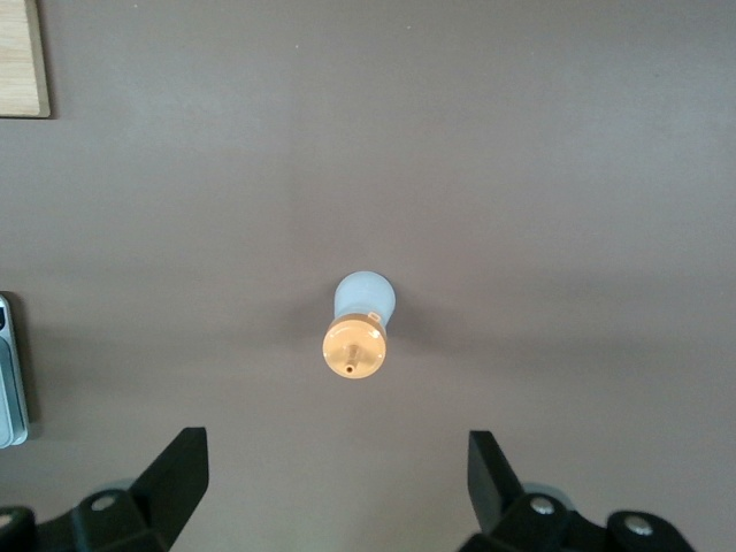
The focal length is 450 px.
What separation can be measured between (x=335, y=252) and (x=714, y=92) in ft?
1.43

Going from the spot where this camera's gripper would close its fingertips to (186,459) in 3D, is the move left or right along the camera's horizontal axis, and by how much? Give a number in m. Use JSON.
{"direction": "left", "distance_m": 0.045}

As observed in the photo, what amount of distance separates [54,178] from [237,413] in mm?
353

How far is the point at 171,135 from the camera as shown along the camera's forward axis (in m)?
0.49

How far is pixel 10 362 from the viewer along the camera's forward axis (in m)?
0.54

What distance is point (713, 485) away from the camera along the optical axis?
0.56m

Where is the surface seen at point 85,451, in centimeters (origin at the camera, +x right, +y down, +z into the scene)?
(-38.3, 23.3, 59.2)

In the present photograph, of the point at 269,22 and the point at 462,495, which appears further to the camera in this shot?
the point at 462,495

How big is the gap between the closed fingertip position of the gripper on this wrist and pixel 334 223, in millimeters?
366

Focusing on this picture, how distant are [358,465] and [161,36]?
55.4 centimetres

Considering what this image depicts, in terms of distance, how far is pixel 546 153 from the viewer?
18.91 inches

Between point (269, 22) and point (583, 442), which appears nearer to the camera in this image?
point (269, 22)

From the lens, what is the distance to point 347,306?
422 mm

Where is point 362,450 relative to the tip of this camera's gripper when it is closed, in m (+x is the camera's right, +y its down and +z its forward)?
(0.001, 0.162, 0.408)

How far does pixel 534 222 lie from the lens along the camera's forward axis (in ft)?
1.63

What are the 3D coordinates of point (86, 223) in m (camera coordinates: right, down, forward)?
(-0.335, -0.064, 0.521)

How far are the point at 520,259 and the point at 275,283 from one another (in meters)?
0.28

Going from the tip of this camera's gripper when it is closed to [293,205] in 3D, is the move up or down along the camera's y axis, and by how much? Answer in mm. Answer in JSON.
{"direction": "up", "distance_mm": 142}

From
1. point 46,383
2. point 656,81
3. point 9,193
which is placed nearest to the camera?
point 656,81

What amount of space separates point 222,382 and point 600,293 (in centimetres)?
46.9

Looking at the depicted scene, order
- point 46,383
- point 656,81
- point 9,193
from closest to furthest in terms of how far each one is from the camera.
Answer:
point 656,81 < point 9,193 < point 46,383

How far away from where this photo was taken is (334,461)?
578mm

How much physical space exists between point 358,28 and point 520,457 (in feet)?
1.77

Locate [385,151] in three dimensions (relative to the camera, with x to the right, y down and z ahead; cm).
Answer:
(1.6, -13.9, 48.8)

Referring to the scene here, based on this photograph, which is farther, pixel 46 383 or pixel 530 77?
pixel 46 383

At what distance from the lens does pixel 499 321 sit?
0.53 m

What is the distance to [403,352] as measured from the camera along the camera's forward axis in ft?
1.77
